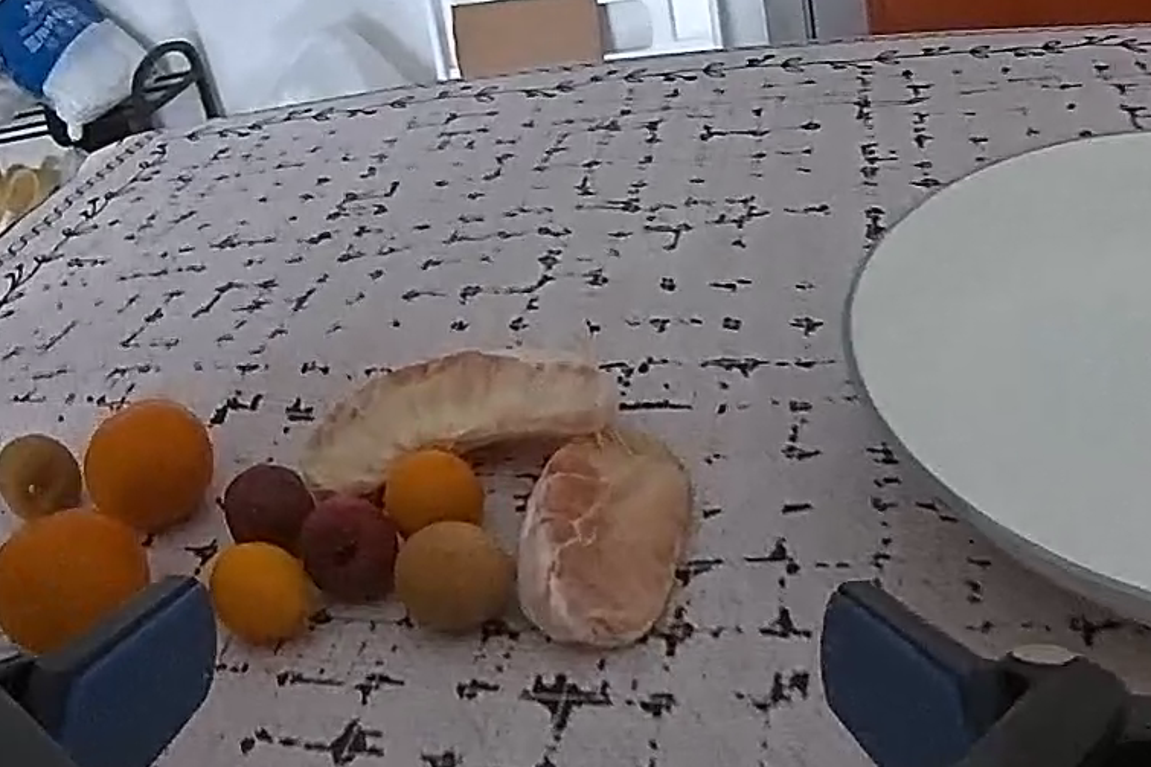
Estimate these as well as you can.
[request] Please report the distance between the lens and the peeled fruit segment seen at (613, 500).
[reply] Around 26cm.
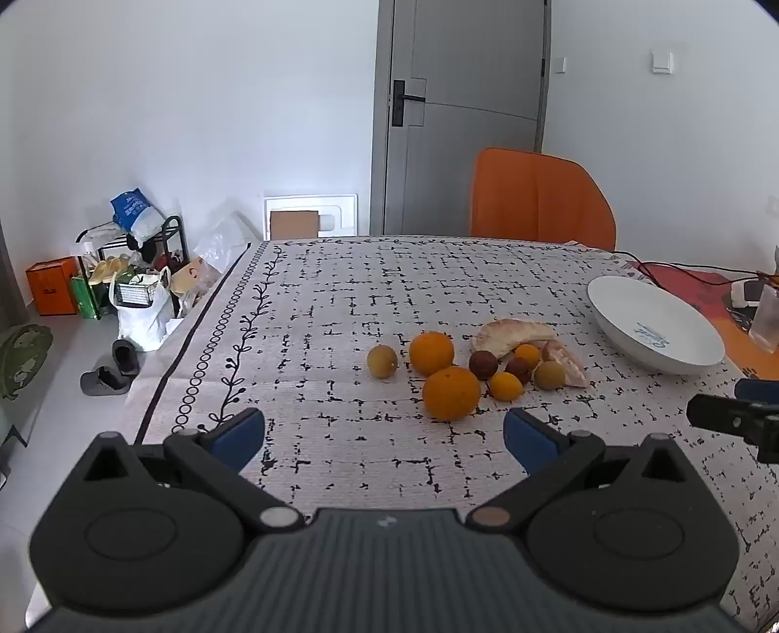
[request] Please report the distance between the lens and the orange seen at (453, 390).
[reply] Around 25cm.
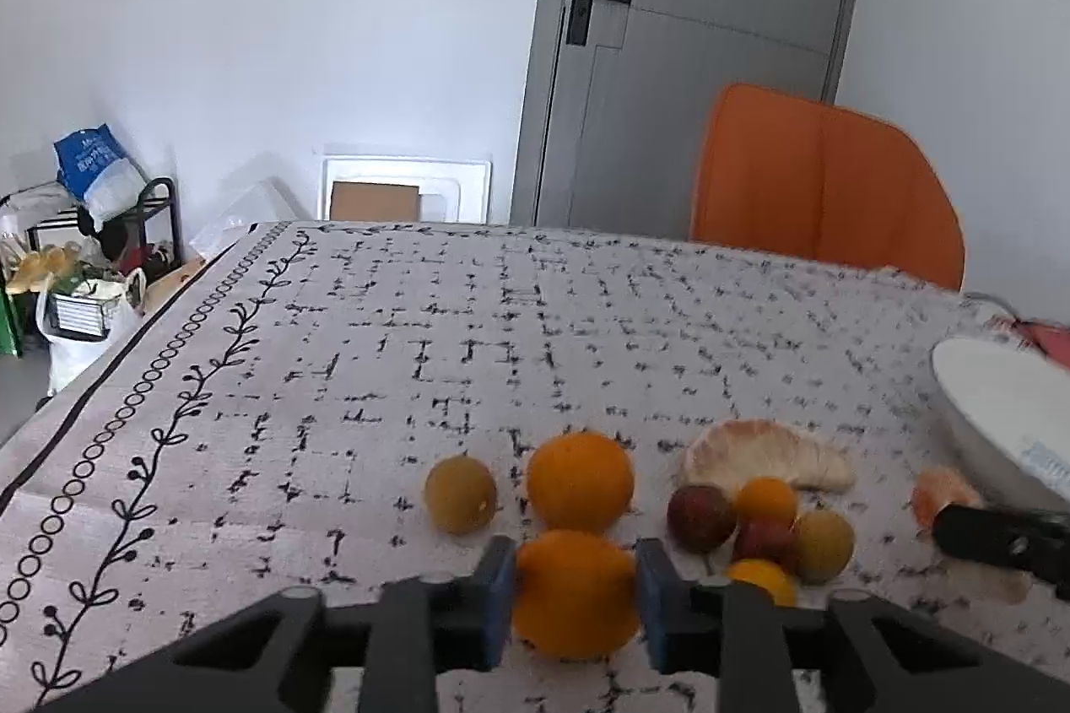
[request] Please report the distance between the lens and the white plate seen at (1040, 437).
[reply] Around 33cm.
